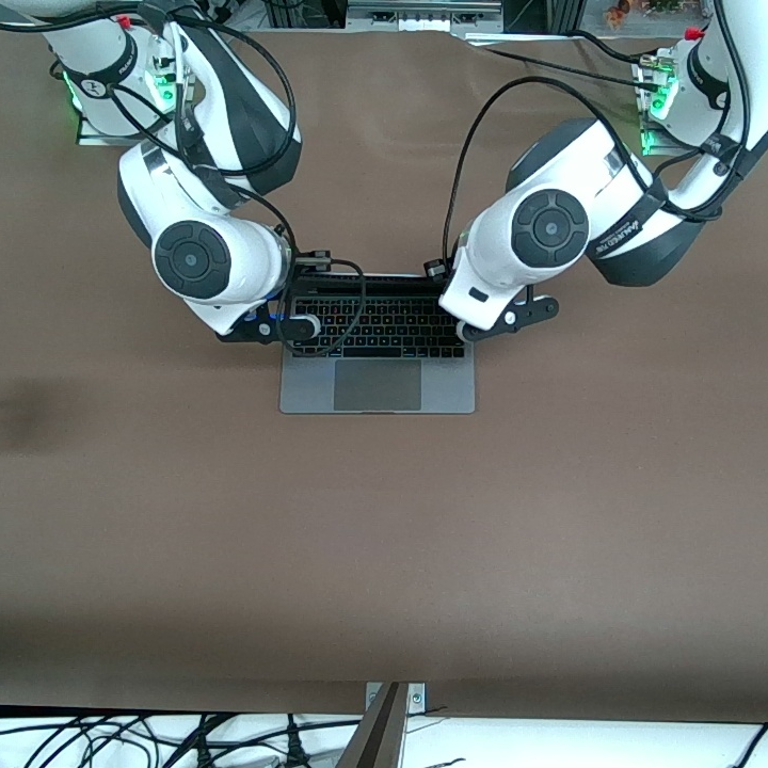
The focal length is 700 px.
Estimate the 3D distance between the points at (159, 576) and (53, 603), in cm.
15.2
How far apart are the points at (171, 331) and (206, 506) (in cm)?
29.7
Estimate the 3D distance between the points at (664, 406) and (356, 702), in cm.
63.7
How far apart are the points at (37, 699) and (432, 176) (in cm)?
100.3
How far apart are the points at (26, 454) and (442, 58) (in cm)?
98.7
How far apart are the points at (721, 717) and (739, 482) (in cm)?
33.3
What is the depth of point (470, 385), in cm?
110.2
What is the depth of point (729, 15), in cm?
60.8
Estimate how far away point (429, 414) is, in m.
1.088
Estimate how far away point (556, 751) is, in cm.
94.7
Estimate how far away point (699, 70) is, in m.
1.134
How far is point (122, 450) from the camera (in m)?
1.076
